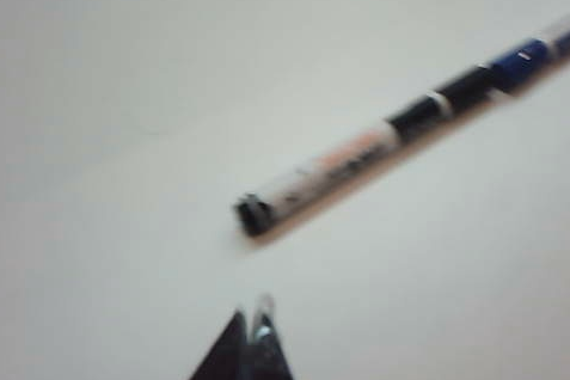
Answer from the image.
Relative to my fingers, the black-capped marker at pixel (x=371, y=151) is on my right.
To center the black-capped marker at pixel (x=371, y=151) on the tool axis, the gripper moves 3.8 centimetres right and 4.9 centimetres down.
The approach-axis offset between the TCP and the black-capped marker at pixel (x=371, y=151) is 13.7 centimetres.
